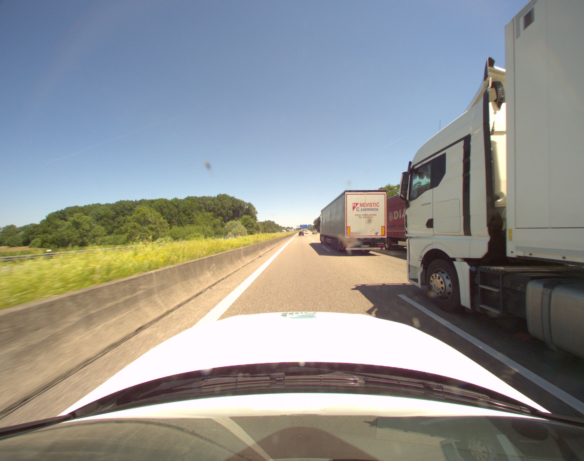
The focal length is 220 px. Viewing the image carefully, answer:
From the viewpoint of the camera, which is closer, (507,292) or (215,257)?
(507,292)

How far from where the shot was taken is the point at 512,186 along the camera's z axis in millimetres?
2731

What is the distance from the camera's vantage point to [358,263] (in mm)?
10611

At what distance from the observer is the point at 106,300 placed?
309 cm

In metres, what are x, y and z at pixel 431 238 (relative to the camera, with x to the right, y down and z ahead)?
(2.74, 0.18, 4.44)

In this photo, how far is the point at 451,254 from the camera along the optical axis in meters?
3.78

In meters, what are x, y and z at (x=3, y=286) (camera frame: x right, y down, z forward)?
(-3.70, 0.72, 2.76)

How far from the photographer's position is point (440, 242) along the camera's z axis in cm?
414

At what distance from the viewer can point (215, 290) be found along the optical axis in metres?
6.09

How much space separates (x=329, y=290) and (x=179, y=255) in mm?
4412

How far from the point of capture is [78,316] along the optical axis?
270cm

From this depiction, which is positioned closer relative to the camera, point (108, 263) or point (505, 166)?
point (505, 166)

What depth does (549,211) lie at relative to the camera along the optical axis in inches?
91.9

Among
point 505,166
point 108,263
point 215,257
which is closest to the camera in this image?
point 505,166

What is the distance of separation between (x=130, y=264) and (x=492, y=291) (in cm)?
627

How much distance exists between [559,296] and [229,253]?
8300 mm

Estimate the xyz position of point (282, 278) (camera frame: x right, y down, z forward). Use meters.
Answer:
(-0.47, 1.67, 7.48)

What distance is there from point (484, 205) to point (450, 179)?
106 cm

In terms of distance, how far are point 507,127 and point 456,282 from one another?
2434 mm

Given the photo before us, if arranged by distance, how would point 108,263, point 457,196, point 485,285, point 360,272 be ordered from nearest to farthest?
point 485,285 → point 457,196 → point 108,263 → point 360,272

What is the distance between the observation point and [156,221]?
69.2m

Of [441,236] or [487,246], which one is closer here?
[487,246]

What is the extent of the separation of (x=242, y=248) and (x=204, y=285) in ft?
16.8
